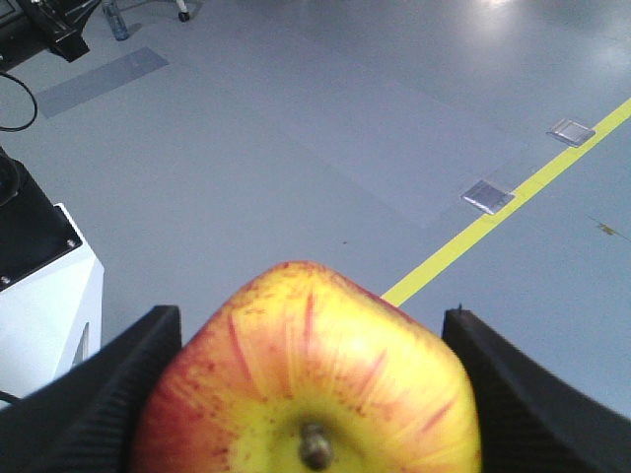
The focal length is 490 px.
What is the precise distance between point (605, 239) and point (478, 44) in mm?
1168

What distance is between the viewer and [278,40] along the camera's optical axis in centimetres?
242.2

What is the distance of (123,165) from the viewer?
186.6 cm

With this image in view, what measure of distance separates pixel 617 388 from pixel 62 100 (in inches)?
92.32

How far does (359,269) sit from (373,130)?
2.171ft

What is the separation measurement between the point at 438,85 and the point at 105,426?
2095 millimetres

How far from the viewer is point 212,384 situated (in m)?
0.090

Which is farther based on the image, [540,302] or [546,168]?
[546,168]

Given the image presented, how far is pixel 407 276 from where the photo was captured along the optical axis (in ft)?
4.537

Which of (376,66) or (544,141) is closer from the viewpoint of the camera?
(544,141)

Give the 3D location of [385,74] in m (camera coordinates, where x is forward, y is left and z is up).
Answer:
(2.115, -0.299, 0.633)

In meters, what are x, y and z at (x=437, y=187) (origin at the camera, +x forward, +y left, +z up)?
(1.612, -0.401, 0.108)

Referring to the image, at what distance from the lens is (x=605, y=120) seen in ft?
5.746

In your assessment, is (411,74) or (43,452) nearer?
(43,452)

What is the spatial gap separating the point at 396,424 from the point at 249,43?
2535 millimetres

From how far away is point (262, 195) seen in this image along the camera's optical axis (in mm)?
1672

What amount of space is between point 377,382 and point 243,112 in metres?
2.020

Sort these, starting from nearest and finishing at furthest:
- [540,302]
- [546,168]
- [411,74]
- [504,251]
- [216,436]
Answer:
[216,436] < [540,302] < [504,251] < [546,168] < [411,74]

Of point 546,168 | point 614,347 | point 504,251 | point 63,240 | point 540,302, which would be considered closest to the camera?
point 63,240

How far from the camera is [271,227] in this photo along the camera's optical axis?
1.564 m

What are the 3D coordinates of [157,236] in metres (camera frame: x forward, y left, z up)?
(1.590, 0.517, -0.052)

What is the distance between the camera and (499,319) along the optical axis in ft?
4.139

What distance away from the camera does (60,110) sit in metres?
2.171
